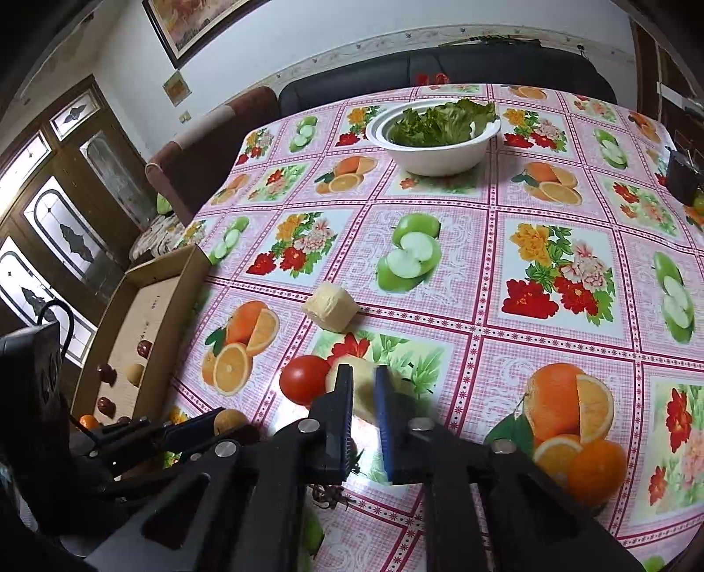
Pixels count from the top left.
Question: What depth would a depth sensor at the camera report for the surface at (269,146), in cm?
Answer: Around 43.4 cm

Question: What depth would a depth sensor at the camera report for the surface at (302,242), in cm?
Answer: Around 26.6 cm

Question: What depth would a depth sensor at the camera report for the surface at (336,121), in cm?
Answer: Around 38.0 cm

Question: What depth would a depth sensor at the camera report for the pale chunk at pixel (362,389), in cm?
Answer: Around 13.4 cm

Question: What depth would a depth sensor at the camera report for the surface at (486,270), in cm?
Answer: Around 18.1 cm

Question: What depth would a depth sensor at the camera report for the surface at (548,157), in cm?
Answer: Around 23.2 cm

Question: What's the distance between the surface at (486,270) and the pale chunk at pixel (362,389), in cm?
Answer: Around 12.2 cm

